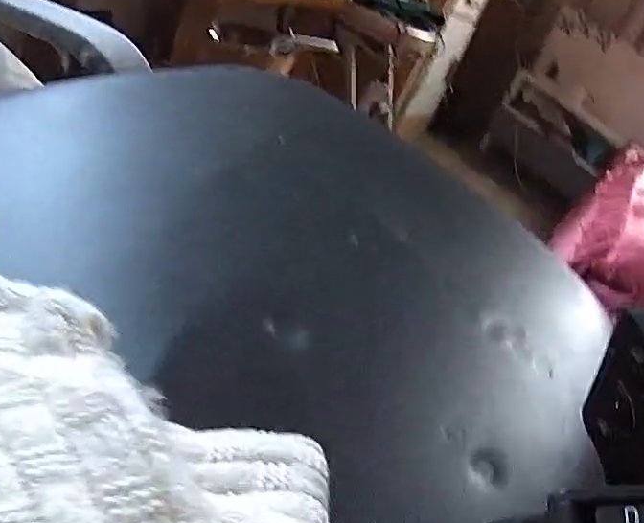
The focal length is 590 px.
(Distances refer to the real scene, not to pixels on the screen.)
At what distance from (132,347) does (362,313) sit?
0.156m

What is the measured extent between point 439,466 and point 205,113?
380 mm

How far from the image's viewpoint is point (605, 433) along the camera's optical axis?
0.635 feet

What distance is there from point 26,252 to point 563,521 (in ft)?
0.979

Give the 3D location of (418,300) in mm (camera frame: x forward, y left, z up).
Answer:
(425, -69, -25)

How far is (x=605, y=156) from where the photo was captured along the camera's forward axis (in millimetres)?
2373

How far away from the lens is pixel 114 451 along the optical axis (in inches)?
6.35

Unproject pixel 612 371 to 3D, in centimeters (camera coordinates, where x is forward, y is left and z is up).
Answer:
(18.9, -10.4, -2.9)

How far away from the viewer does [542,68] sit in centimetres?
245.4

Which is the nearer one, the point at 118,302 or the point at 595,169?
the point at 118,302

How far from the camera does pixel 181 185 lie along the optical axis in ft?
1.387

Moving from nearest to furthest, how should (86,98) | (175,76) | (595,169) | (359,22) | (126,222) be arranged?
(126,222), (86,98), (175,76), (359,22), (595,169)

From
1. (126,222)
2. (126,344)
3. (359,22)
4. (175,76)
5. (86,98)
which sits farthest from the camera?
(359,22)

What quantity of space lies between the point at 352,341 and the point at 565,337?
0.243 meters

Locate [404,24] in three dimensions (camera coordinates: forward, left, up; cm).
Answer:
(166.4, -27.9, 71.7)

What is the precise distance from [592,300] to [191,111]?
0.437 m

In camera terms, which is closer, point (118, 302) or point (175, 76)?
point (118, 302)

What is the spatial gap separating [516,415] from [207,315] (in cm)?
21.3

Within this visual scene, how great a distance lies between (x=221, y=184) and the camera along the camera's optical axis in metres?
0.444

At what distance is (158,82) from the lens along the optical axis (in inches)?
22.43

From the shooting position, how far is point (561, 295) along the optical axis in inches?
21.85

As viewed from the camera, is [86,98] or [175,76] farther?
[175,76]

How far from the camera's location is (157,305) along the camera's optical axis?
1.036 ft
